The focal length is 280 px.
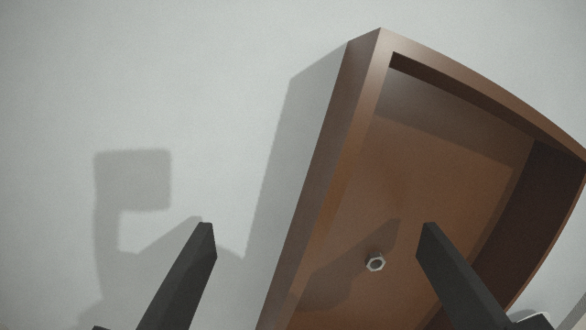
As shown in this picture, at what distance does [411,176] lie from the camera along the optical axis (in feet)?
0.406

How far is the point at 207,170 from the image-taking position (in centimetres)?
12.6

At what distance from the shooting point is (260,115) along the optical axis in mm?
117

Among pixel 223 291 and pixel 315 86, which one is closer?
pixel 315 86

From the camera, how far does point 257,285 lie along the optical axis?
151 mm

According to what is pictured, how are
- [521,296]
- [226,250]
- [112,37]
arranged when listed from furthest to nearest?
[521,296], [226,250], [112,37]

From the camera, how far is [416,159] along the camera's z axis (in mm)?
121

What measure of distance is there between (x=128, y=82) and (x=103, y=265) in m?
0.128

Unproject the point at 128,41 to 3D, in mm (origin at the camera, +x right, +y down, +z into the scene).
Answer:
(-77, -57, 104)

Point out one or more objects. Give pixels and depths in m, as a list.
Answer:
- nut (375,264): 0.140 m
- tray (415,183): 0.125 m

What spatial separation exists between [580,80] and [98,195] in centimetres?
31.2

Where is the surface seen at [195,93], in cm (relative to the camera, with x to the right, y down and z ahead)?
(-4.3, -3.1, 11.3)

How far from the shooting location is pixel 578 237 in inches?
5.89

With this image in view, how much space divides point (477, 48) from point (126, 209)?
0.202 m

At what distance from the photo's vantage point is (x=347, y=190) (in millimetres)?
126

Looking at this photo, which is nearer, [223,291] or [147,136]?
[147,136]

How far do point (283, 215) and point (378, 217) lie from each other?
0.048 meters

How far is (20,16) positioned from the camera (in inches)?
3.59
